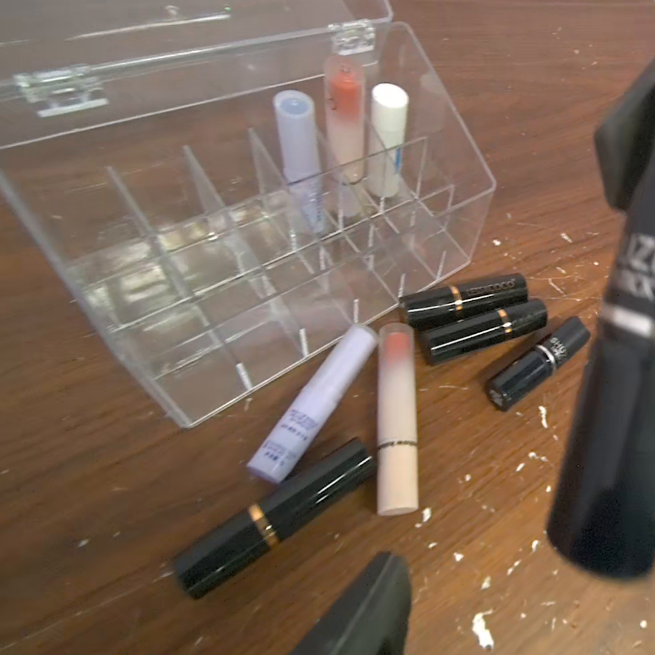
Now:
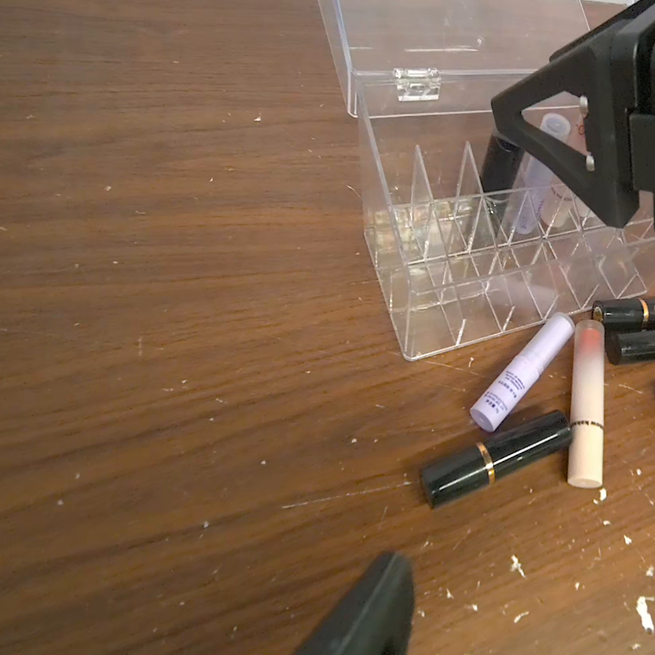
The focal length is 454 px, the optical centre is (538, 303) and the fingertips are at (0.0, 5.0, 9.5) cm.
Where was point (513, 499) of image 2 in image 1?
[313, 553]
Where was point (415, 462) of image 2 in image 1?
[173, 548]
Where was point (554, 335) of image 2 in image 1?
[351, 352]
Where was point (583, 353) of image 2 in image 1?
[387, 364]
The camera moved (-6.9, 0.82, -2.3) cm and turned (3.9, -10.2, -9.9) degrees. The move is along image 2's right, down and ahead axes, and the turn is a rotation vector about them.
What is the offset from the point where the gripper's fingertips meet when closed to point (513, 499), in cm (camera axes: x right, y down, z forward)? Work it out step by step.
Match in image 1: (313, 553)
Lens distortion: small
With the camera's turn undone = (313, 553) rotated by (-3.9, 10.2, 9.9) degrees = (361, 539)
Shift in x = 361 - 513 = -152 px
Pixels from centre = 361 - 538 = -177 px
Depth = (focal length × move right - pixels from centre × move ahead) / shift = (454 × (-6.9) - (-177) × (-2.3)) / (-152) = (-3132.6 - 407.1) / (-152) = -3539.7 / (-152) = 23.3 cm
Right of the camera ≈ -1.3 cm
Down from the camera ≈ 9.3 cm
From the fingertips = (right, down, depth) - fingertips = (-1.3, 9.3, 23.3) - (0.0, 5.0, 9.5) = (-1.3, 4.3, 13.8) cm
Would closing now pinch that exact spot? no
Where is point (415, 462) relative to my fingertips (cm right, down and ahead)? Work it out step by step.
Match in image 1: (173, 548)
Lens distortion: small
With the camera's turn undone = (173, 548) rotated by (-3.9, 10.2, 9.9) degrees = (247, 501)
Shift in x = 247 - 415 = -168 px
Pixels from centre = 247 - 538 = -291 px
Depth = (focal length × move right - pixels from centre × move ahead) / shift = (454 × (-6.9) - (-291) × (-2.3)) / (-168) = (-3132.6 - 669.3) / (-168) = -3801.9 / (-168) = 22.6 cm
Right of the camera ≈ -6.1 cm
Down from the camera ≈ 7.3 cm
From the fingertips = (right, down, depth) - fingertips = (-6.1, 7.3, 22.6) - (0.0, 5.0, 9.5) = (-6.1, 2.3, 13.1) cm
Would closing now pinch that exact spot? no
